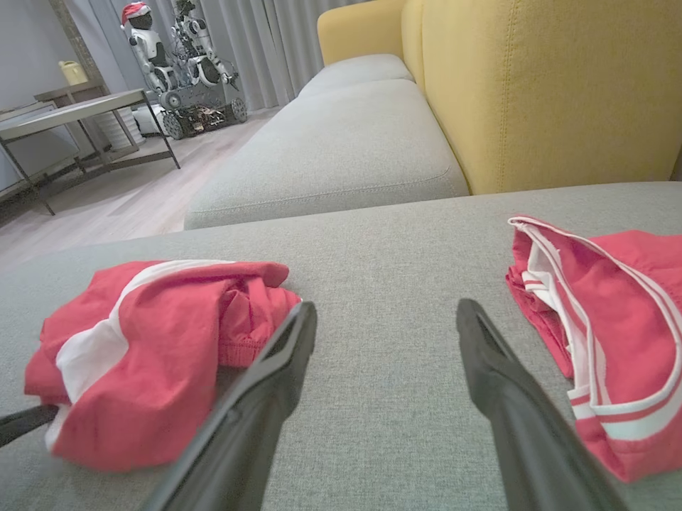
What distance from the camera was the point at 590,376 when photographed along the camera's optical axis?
0.522 feet

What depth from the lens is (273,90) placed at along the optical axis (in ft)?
12.082

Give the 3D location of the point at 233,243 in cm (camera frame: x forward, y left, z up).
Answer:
(44.7, 13.0, 1.4)

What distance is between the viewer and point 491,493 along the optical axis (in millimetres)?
159

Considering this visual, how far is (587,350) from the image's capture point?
0.182 meters

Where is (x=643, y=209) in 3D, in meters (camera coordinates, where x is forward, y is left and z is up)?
(0.338, -0.321, 0.051)

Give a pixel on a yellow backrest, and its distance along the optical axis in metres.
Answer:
[565,85], 0.456 metres

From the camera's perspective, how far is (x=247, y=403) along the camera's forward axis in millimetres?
72

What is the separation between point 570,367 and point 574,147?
0.433m

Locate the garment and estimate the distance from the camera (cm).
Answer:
[140, 354], 21.6 cm

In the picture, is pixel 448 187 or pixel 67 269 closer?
pixel 67 269

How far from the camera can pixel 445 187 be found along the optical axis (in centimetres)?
62.9

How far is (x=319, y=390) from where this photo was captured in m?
0.230

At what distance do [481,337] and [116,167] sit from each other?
2.816 meters

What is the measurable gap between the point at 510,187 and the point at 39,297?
0.665m

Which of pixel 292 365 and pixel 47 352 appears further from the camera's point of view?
pixel 47 352

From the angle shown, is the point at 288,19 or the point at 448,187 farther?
the point at 288,19

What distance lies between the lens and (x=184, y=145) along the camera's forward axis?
2.961 meters

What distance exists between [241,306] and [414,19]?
173.2cm
